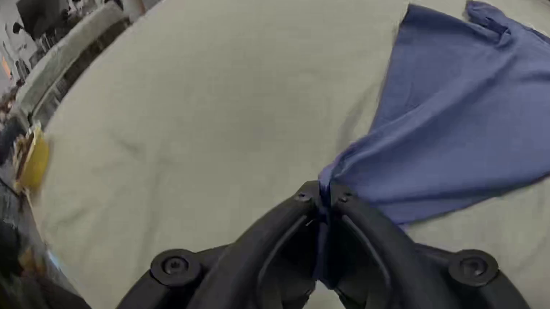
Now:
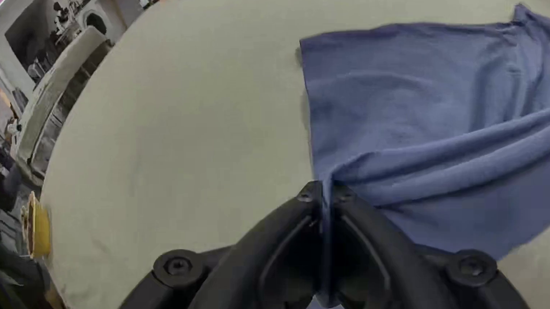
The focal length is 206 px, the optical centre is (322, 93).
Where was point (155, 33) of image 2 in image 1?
[196, 1]
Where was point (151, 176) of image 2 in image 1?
[214, 78]
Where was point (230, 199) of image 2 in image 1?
[303, 80]
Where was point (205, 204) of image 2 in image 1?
[278, 86]
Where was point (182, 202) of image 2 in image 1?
[252, 89]
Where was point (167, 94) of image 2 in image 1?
[227, 31]
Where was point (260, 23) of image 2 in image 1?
out of view
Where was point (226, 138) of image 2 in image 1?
[295, 49]
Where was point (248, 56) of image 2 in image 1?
[303, 10]
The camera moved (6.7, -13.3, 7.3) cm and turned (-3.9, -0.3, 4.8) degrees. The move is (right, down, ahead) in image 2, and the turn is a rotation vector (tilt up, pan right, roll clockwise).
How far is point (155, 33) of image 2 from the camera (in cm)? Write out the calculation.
Same point in image 1: (196, 1)
Lens distortion: too large to triangulate
Depth by eye ≈ 49.4 cm
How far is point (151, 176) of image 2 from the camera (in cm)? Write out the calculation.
Same point in image 1: (214, 78)
Lens distortion: too large to triangulate
Depth by eye ≈ 19.0 cm
